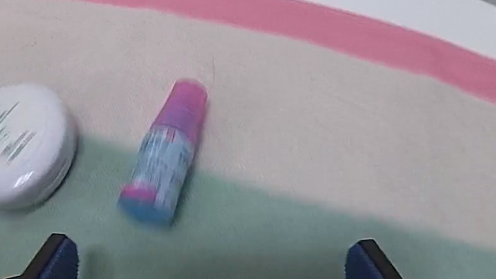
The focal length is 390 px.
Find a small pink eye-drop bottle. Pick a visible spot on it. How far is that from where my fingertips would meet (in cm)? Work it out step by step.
Where the fingertips would meet: pixel (210, 243), depth ≈ 12.9 cm
Small pink eye-drop bottle: pixel (148, 198), depth ≈ 12.6 cm
Forward = object depth − fingertip depth = 12.6 − 12.9 = -0.3 cm
Right of the fingertips ≈ -2.0 cm
Down from the fingertips ≈ -1.6 cm
Total distance = √(forward² + right² + down²) = √((-0.3)² + (-2.0)² + (-1.6)²) = 2.6 cm
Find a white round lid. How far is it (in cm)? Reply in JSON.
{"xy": [15, 147], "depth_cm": 13.8}
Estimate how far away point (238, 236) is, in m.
0.134
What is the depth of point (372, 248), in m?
0.102
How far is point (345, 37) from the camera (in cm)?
18.4
